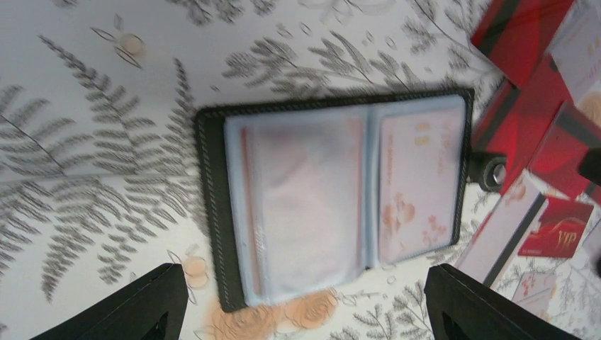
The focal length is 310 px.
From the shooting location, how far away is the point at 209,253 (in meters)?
0.149

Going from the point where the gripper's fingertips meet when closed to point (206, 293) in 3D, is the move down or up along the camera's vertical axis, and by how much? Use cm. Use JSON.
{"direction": "down", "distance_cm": 2.8}

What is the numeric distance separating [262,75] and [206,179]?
2.06 inches

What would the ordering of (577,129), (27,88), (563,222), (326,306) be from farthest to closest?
(563,222)
(577,129)
(326,306)
(27,88)

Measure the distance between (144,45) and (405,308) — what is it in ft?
0.717

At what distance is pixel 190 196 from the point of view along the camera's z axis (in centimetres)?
13.8

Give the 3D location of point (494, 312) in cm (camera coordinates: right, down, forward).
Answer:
(4.0, 3.0, 6.3)

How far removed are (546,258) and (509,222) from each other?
0.076 metres

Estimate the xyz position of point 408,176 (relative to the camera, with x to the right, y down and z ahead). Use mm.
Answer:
(59, 4, 170)

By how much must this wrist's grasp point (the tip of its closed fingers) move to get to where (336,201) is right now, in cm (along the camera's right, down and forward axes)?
(1.5, -1.8, 5.9)

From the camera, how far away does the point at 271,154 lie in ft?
0.456

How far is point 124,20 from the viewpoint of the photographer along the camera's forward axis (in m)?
0.113

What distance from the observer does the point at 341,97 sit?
0.500 ft

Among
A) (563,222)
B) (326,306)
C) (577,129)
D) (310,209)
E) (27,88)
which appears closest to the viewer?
(27,88)

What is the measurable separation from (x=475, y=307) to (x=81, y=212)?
5.53 inches

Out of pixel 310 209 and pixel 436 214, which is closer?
pixel 310 209

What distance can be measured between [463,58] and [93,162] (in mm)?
195

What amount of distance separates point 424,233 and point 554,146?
5.21 inches

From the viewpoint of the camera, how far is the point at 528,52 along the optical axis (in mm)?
190

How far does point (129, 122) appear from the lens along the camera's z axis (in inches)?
4.79

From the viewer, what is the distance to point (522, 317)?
0.198 ft

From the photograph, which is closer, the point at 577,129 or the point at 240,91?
the point at 240,91

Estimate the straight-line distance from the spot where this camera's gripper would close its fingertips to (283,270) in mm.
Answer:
60

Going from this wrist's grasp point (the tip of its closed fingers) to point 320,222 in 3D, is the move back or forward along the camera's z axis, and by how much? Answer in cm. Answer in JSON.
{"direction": "forward", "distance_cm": 5.8}

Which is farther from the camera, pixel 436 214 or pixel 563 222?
pixel 563 222

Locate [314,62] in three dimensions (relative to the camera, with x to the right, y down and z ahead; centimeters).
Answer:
(0.6, -5.0, 14.4)

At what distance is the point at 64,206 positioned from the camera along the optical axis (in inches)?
4.74
